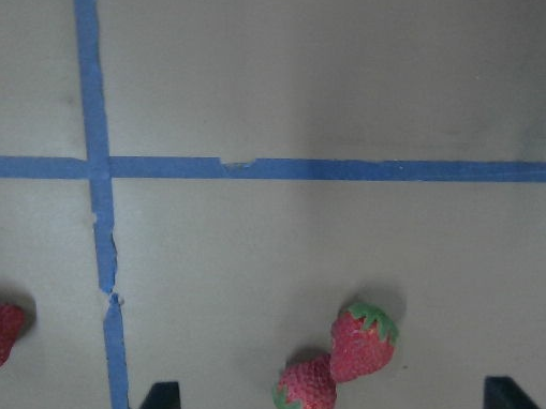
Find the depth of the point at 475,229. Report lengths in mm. 238
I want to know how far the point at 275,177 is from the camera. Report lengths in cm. 22.9
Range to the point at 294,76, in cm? 21.6
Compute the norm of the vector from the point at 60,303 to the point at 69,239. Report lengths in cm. 3.5
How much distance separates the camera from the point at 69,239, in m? 0.236
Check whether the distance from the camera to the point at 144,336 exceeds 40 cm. No.
